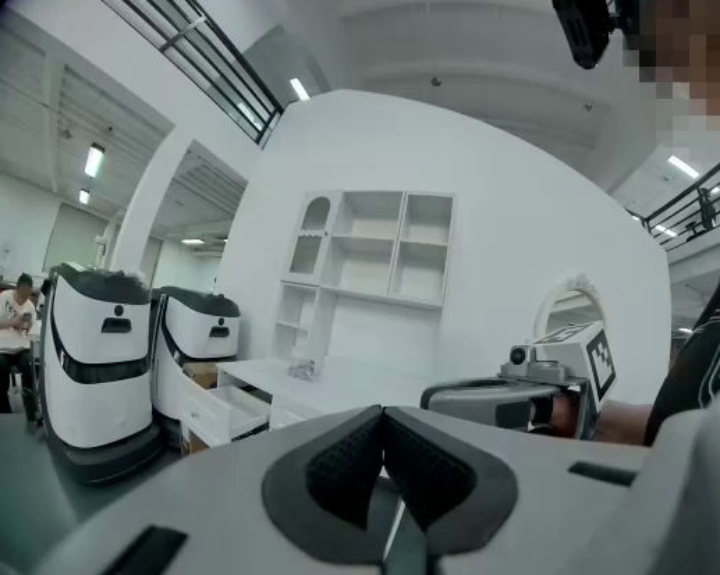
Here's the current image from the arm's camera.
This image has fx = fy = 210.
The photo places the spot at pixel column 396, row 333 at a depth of 125.6 cm.
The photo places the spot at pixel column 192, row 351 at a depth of 111.0 cm.
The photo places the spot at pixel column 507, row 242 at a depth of 113.3 cm.
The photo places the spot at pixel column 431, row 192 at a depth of 111.7 cm.
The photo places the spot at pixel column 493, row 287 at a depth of 111.5 cm.
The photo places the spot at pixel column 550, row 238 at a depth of 104.3 cm.
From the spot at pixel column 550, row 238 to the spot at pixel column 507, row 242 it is 31.6 cm.
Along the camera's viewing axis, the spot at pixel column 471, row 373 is 105.7 cm out.
